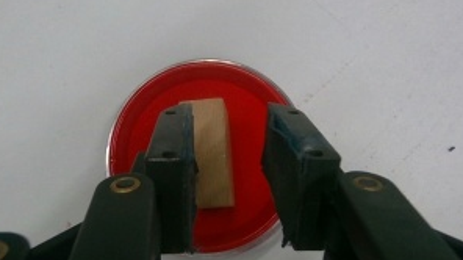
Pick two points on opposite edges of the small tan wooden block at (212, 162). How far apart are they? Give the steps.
Physical size ~ 3.4 cm
Edge pixels: (204, 99), (218, 207)
Size in the image = sqrt((218 - 204)**2 + (207 - 99)**2) = 109 px
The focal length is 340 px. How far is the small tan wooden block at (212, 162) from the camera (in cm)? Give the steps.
Distance from the camera = focal length * physical size / size in the image = 340 * 3.4 / 109 = 10.6 cm
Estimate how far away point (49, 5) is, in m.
0.16
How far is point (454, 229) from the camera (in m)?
0.14
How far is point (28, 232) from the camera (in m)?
0.15
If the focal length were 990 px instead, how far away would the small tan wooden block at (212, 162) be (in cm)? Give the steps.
Distance from the camera = focal length * physical size / size in the image = 990 * 3.4 / 109 = 30.9 cm
